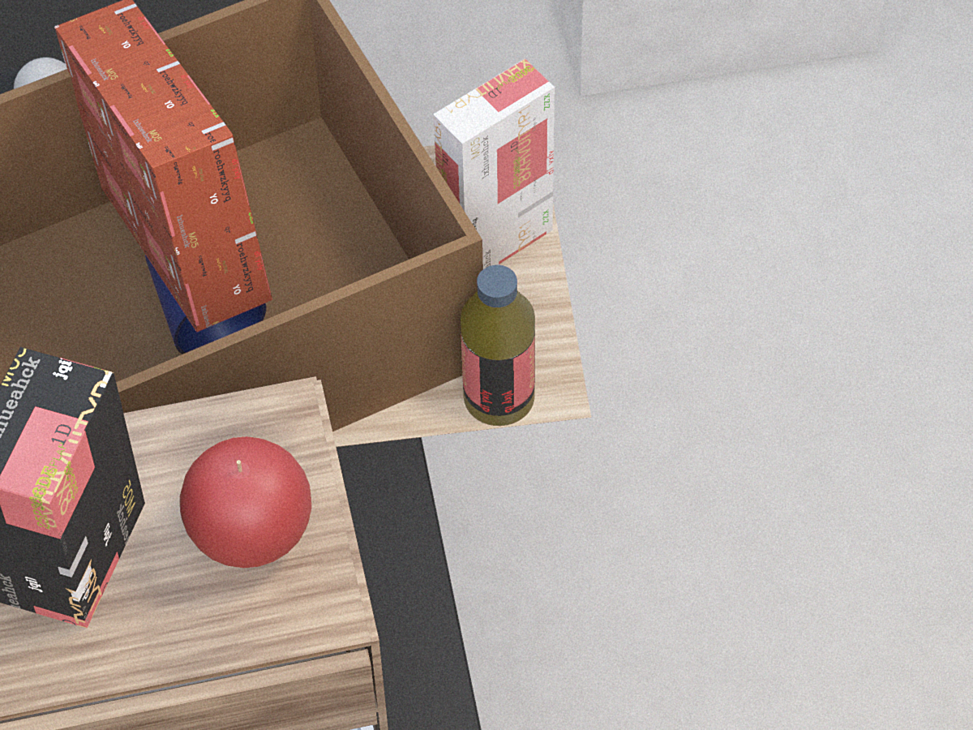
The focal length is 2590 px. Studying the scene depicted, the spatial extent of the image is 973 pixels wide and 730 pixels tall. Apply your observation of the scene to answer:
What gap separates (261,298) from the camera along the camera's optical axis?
1987 mm

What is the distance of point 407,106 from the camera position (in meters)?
3.328

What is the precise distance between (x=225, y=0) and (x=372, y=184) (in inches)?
20.38

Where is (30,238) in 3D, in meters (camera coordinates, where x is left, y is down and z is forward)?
(0.379, -0.105, 2.153)

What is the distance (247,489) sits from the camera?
62.86 inches

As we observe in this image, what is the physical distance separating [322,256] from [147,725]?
24.00 inches

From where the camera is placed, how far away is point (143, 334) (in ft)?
6.881

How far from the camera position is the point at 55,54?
2608 millimetres

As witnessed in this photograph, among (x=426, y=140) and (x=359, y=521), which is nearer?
(x=359, y=521)

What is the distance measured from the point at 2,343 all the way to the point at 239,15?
327mm

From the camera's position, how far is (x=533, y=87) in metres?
1.999

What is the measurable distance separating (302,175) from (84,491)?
678 millimetres

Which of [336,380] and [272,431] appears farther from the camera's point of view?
[336,380]

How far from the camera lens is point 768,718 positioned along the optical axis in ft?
9.324

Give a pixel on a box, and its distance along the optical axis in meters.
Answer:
[165,163], 1.869 meters

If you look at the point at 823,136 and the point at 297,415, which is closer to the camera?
the point at 297,415

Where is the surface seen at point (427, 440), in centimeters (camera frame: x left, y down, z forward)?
(6.9, 8.8, 304.7)

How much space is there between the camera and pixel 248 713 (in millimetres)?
1638
